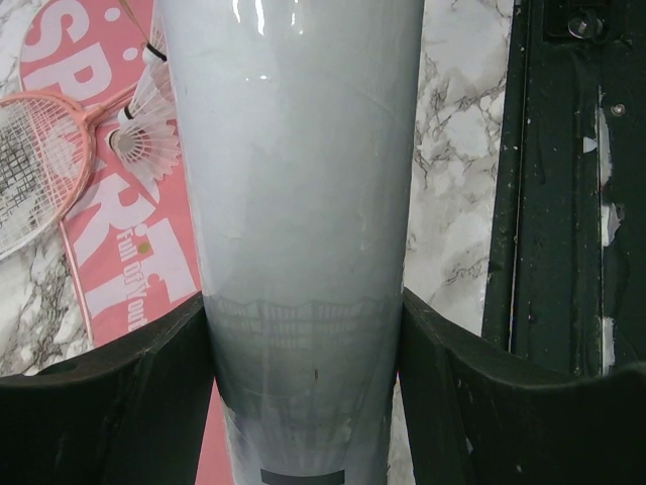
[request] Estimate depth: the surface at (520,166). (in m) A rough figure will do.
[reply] ~0.36 m.
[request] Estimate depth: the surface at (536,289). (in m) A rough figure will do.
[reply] ~0.32 m.
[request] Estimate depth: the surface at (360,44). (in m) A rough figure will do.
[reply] ~0.08 m.
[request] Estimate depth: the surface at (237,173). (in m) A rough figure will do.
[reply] ~0.09 m.
